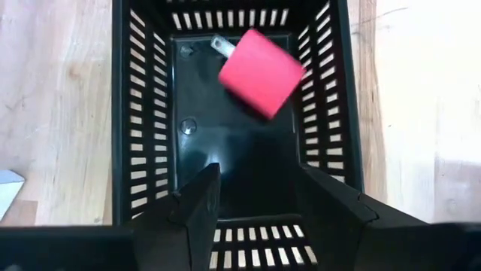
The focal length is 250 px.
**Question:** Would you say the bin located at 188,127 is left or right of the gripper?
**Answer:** left

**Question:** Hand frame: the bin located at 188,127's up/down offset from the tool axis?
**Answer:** 1 millimetre up

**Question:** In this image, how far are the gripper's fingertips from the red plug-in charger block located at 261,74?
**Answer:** 61 millimetres

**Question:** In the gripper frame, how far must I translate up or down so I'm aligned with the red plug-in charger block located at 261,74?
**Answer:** 39 millimetres up

